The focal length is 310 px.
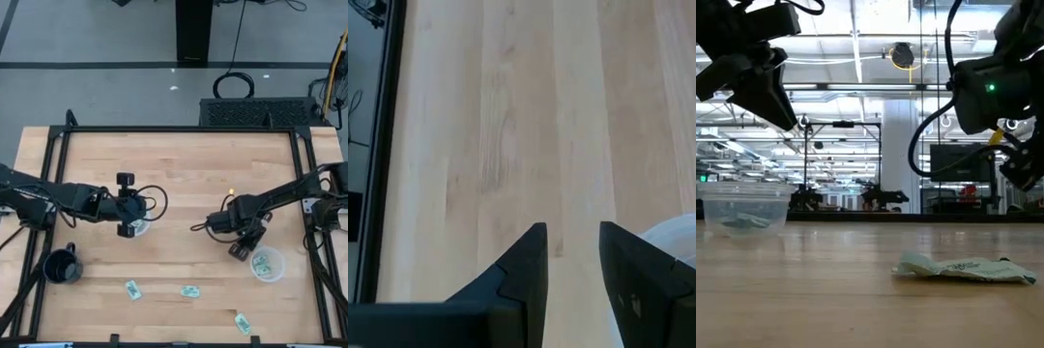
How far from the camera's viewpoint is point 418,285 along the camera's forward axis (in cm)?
34.6

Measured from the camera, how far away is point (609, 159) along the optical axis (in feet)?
0.82

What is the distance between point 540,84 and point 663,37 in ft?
0.38

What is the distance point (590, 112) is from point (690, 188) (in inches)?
4.11

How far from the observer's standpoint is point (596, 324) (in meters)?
0.23

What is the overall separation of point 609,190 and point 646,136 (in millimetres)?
50

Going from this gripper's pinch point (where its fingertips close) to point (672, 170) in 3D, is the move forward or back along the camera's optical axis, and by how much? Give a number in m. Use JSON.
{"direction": "forward", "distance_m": 0.110}

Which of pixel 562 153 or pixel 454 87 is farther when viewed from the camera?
pixel 454 87

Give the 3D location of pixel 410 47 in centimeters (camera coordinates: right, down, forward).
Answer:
(-16.1, -18.3, 46.3)

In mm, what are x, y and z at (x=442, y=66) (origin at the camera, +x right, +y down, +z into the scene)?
(-102, -138, 408)

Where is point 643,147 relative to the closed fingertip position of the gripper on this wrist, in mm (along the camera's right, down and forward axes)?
(77, -41, 126)

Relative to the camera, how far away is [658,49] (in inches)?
9.62

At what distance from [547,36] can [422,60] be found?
20.5cm

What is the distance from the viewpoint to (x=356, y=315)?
0.04 meters

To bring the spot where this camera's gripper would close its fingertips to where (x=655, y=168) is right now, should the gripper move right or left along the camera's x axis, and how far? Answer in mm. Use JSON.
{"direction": "right", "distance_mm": 82}

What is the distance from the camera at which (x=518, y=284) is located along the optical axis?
0.06 m

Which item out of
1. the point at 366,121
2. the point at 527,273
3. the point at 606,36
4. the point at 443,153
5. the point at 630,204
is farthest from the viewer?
the point at 366,121

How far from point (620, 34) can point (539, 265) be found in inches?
9.94

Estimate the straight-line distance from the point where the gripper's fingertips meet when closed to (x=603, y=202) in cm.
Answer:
14.4

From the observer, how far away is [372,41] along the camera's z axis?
8.205 feet

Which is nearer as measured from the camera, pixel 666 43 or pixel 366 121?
pixel 666 43

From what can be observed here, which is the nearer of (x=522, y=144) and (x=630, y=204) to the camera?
(x=630, y=204)

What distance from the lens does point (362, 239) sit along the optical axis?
15.82 inches

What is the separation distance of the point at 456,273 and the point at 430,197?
0.314 feet

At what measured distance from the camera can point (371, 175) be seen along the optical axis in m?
0.42

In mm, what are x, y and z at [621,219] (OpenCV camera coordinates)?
(76, 35, 233)

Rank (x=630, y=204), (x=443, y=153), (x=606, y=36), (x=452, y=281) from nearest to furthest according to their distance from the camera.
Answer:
(x=630, y=204), (x=606, y=36), (x=452, y=281), (x=443, y=153)
